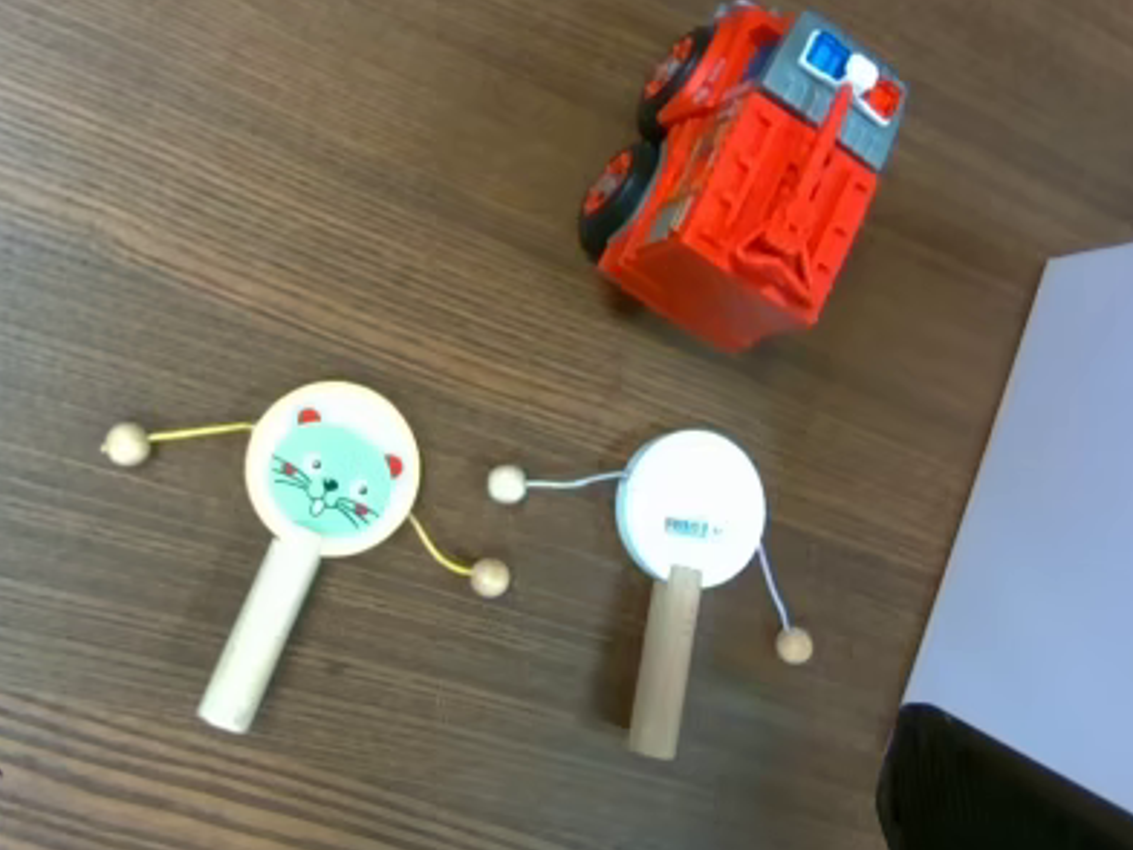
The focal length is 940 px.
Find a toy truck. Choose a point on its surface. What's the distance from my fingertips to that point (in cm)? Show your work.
Where the fingertips would meet: at (429, 750), depth ≈ 9.5 cm
Toy truck: at (721, 212), depth ≈ 23.5 cm
Forward = object depth - fingertip depth = 23.5 - 9.5 = 14.0 cm
Right of the fingertips ≈ 7.2 cm
Down from the fingertips ≈ -8.5 cm
Straight-line distance = sqrt(forward^2 + right^2 + down^2) = sqrt(14.0^2 + 7.2^2 + (-8.5)^2) = 17.9 cm
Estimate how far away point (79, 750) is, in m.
0.259
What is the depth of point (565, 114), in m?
0.298
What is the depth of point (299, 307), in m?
0.276
